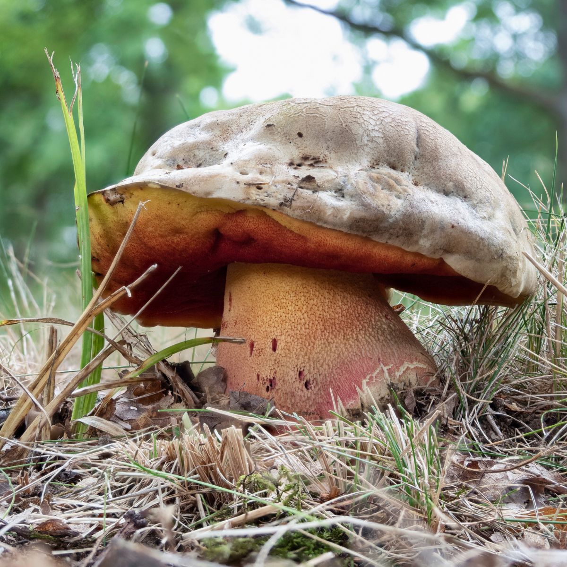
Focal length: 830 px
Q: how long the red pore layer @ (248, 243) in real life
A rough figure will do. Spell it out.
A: seventeen centimetres
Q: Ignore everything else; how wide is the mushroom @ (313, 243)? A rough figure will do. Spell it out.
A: seventeen centimetres
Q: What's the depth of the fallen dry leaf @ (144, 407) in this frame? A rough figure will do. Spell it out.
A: thirty-three centimetres
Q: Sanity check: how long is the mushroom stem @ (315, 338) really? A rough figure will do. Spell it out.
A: nine centimetres
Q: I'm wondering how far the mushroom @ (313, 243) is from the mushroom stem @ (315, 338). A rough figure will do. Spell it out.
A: five centimetres
